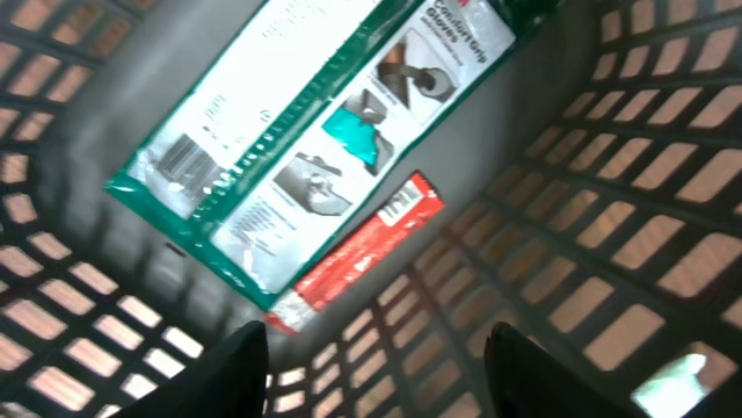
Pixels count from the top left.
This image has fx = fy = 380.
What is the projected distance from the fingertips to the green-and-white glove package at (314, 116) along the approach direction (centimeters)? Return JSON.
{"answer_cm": 17.6}
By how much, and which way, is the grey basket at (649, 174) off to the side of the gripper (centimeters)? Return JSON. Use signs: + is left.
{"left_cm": -13.0}
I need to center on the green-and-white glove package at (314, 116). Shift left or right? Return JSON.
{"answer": "left"}
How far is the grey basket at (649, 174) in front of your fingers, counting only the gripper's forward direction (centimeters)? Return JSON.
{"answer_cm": 9.4}
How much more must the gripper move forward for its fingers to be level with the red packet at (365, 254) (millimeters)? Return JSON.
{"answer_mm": 161}
